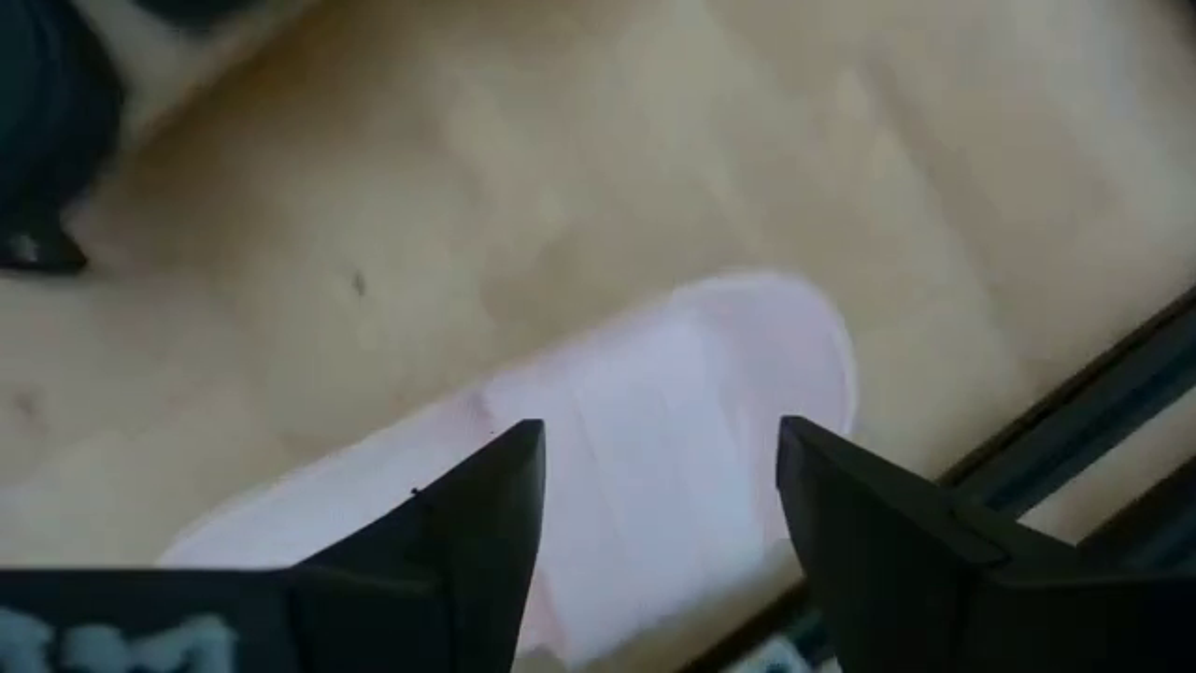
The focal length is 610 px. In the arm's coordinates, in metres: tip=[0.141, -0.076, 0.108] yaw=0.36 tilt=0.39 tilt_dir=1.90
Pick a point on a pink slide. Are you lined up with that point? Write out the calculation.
Pink slide: pixel (662, 395)
Spot straight below the gripper: (623, 396)
Error right in the image ≈ 0.013 m
Error up in the image ≈ 0.001 m
Image right, in the arm's axes = (cos(yaw), sin(yaw)) = (cos(0.36), sin(0.36)) = (0.936, 0.352)
Image up, in the arm's axes = (-sin(yaw), cos(yaw)) = (-0.352, 0.936)
Move = error right * image right + error up * image up = 0.013 * (0.936, 0.352) + 0.001 * (-0.352, 0.936) = (0.012, 0.006) m
New position = tip + move = (0.141, -0.076) + (0.012, 0.006) = (0.153, -0.070) m
Length of the move = sqrt(0.012^2 + 0.006^2) = 0.013 m
Lined up (within 0.02 m)? 0.013 < 0.02, so yes
